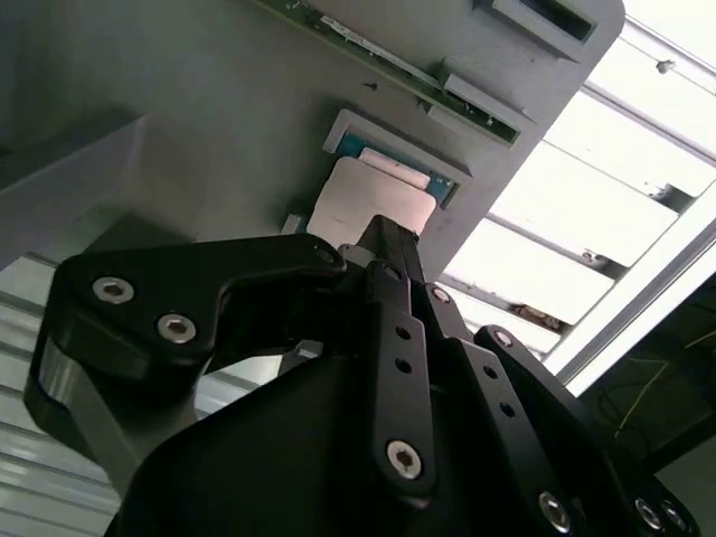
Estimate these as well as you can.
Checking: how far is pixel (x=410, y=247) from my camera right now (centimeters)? 15.2 centimeters, roughly.
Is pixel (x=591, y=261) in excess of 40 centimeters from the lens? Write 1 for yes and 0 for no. 0
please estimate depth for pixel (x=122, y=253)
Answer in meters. Pixel (x=122, y=253) sits about 0.082 meters away.
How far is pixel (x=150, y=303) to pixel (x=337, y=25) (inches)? approx 4.6 inches
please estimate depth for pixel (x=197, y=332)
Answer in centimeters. Close to 7.4 centimeters.
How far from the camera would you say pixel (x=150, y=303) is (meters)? Approximately 0.075 meters.
